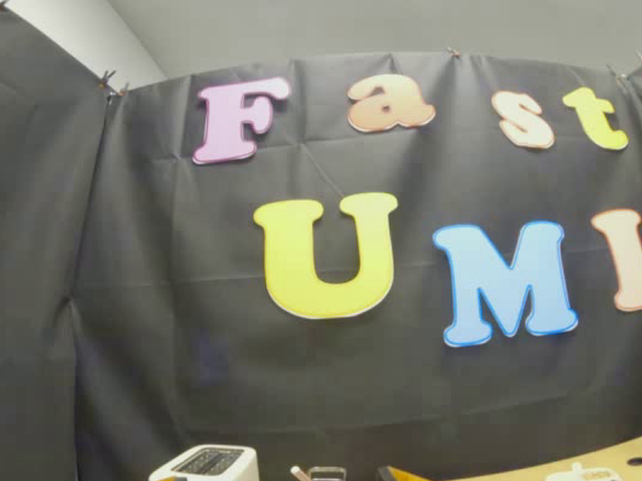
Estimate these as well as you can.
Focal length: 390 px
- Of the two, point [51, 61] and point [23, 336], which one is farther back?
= point [51, 61]
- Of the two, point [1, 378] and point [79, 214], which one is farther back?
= point [79, 214]
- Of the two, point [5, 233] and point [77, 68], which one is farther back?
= point [77, 68]
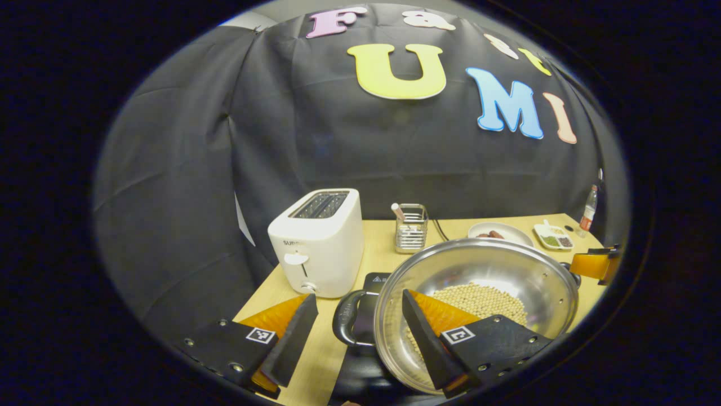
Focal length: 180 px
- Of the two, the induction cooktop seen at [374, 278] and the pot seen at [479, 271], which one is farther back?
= induction cooktop
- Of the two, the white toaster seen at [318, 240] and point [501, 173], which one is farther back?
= point [501, 173]
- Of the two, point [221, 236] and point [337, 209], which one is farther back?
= point [221, 236]
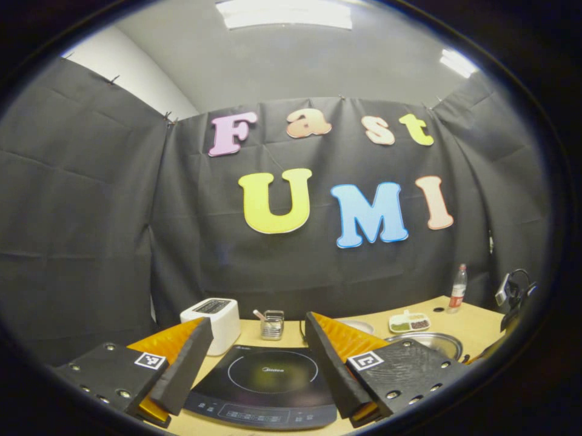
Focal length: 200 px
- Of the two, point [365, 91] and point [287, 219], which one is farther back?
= point [365, 91]
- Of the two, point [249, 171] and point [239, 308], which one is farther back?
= point [249, 171]
